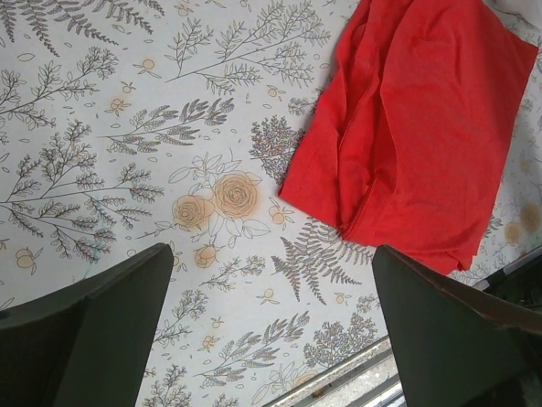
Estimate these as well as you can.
How far from the camera would you say the surface at <207, 126> is?
1) 124 centimeters 2) 30 centimeters 3) 61 centimeters 4) 15 centimeters
=> 2)
What's the distance from my viewpoint to the surface at <243, 290>?
1) 31 centimeters 2) 8 centimeters 3) 16 centimeters 4) 60 centimeters
=> 1)
What is the distance between the surface at <243, 290> and the surface at <76, 309>, measured point to point?
1) 23 centimeters 2) 10 centimeters 3) 15 centimeters
=> 1)
Tell me the distance from the viewpoint to the surface at <194, 164>.
1) 60 centimeters 2) 30 centimeters
=> 2)
How far off is the surface at <341, 338> from whoever took this picture?
1) 34 centimeters 2) 17 centimeters 3) 68 centimeters 4) 138 centimeters
=> 1)
